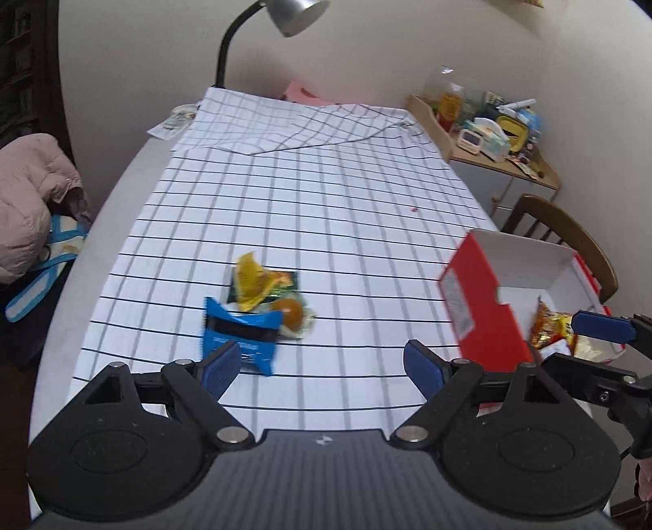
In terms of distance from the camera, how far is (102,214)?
408 millimetres

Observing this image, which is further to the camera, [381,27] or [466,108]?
[466,108]

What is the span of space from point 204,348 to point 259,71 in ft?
2.87

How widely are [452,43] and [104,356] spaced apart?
1.24 metres

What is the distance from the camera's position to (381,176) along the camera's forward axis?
24.85 inches

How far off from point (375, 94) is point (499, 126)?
17.12 inches

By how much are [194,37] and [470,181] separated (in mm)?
960

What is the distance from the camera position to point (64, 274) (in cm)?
62.4

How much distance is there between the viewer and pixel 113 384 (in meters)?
0.08

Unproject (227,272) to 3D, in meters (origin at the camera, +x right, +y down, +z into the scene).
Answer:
(-0.125, 0.001, 0.384)

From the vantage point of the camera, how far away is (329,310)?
37.5cm

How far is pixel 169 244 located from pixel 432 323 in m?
0.38

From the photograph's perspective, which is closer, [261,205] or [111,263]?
[111,263]

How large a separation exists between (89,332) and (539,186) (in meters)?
1.29

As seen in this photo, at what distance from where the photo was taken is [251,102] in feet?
2.36

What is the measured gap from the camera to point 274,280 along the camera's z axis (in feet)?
1.23

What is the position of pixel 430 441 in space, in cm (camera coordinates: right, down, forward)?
(2.3, 3.6, 5.4)

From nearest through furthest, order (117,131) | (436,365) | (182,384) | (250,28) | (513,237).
(182,384)
(436,365)
(513,237)
(250,28)
(117,131)

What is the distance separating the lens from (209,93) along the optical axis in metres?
0.66

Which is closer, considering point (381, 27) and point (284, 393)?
point (284, 393)

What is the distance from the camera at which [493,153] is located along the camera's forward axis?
81.6cm

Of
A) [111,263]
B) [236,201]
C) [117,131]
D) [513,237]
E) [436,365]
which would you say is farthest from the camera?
[117,131]

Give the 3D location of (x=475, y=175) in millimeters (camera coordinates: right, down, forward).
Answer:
(466, -293, 818)
